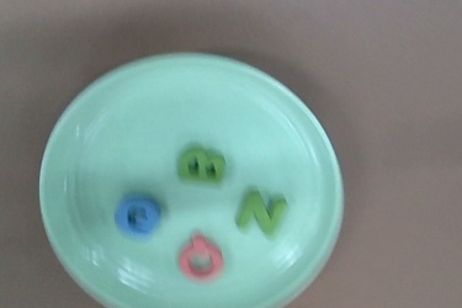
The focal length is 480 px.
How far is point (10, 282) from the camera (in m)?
0.360
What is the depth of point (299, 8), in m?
0.299
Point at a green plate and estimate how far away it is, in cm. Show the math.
Pixel: (191, 190)
Edge pixels: (40, 192), (343, 192)
Apparent size = 343 − 40 = 303 px
Physical size ≈ 19.8 cm
Distance = focal length × physical size ÷ apparent size = 480 × 19.8 ÷ 303 = 31.4 cm
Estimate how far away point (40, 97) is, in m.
0.312
